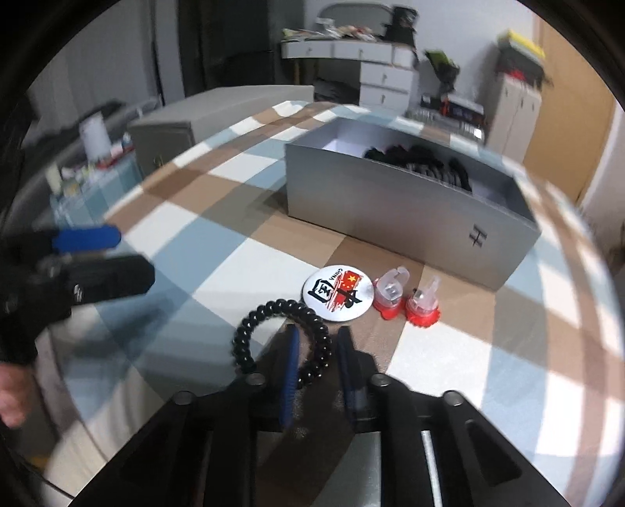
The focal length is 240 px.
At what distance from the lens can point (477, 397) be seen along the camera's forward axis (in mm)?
101

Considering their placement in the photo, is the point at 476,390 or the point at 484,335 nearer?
the point at 476,390

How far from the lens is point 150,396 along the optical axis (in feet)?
0.319

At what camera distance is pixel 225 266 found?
158 millimetres

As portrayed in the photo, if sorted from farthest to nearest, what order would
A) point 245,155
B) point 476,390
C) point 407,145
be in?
1. point 245,155
2. point 407,145
3. point 476,390

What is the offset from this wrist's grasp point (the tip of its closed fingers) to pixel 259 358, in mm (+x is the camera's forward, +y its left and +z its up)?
(-10, 33, -10)

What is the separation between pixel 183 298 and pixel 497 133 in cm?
164.0

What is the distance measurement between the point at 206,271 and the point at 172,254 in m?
0.041

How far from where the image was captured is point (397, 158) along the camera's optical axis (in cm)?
15.9

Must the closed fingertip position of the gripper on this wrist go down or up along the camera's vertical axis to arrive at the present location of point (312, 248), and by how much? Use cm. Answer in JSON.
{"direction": "up", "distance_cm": 5.3}

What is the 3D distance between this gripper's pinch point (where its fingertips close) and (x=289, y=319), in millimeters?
21

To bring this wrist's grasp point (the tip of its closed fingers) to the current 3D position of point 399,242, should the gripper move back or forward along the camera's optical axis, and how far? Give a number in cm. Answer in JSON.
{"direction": "forward", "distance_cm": 3.3}

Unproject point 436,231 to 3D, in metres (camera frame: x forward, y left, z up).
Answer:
(0.142, -0.076, 0.025)

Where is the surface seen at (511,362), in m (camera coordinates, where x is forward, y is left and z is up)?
(0.112, -0.128, -0.061)

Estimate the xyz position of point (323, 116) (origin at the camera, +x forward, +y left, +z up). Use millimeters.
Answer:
(396, -9, 300)

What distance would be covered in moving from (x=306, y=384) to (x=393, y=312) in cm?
6.5

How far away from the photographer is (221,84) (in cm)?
158.4

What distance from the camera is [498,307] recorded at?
140mm

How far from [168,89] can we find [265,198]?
3.135 meters

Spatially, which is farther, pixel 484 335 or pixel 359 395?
pixel 484 335

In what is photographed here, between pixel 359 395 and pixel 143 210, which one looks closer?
pixel 359 395

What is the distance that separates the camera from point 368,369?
8.6cm

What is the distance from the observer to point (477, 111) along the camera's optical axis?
0.839m

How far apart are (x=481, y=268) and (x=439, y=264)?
0.105 feet

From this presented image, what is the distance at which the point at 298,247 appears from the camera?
17.1cm

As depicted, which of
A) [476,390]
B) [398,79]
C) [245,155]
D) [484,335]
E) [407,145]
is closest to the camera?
[476,390]

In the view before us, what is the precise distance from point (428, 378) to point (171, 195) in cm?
28.6
